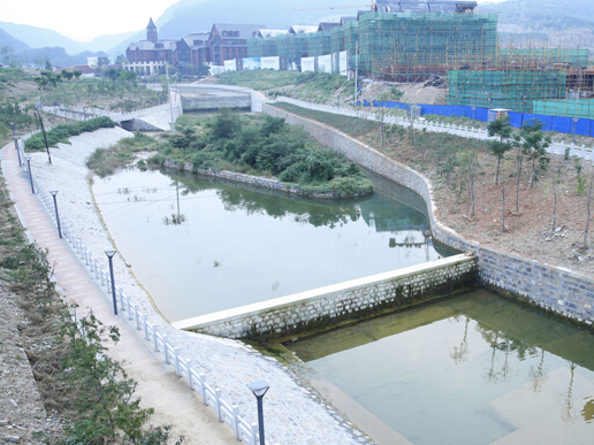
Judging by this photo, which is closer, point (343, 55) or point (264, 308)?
point (264, 308)

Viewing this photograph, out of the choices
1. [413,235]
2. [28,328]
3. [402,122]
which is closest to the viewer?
[28,328]

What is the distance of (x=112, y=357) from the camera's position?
1241 centimetres

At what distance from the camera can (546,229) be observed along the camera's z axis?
19179 mm

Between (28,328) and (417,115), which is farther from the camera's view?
(417,115)

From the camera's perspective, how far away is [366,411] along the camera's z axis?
12209 millimetres

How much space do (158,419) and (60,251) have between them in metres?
11.5

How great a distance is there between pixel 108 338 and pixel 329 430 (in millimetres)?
6209

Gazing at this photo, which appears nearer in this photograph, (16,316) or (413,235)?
(16,316)

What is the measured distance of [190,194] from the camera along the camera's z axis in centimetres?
3416

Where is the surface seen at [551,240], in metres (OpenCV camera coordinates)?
(9.28, 0.67, 18.33)

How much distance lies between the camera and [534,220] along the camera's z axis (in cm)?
2022

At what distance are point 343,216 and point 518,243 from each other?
446 inches

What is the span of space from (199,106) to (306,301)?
210ft

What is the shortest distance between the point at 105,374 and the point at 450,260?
43.2 feet

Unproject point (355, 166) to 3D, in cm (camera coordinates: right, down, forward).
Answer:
(395, -383, 3481)

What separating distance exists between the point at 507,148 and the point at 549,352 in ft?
37.9

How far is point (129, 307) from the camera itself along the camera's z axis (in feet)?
47.6

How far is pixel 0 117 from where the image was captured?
4474 centimetres

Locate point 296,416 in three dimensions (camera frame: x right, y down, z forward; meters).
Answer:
(-0.01, 4.11, 10.92)

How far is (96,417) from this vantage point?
30.3 ft

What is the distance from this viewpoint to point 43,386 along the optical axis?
1096cm

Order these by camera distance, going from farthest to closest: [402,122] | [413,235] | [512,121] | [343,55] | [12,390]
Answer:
[343,55] > [402,122] > [512,121] > [413,235] > [12,390]
